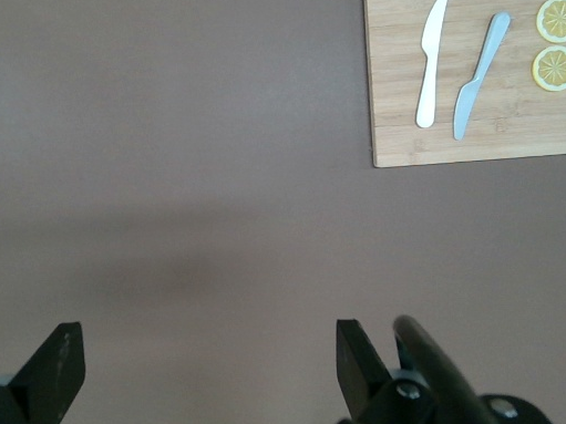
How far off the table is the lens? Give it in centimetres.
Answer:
~59.5 centimeters
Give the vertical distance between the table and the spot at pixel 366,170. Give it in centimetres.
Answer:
~0.0 centimeters
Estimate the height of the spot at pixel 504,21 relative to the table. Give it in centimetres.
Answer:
~1.6 centimeters
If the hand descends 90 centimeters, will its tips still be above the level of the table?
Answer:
no
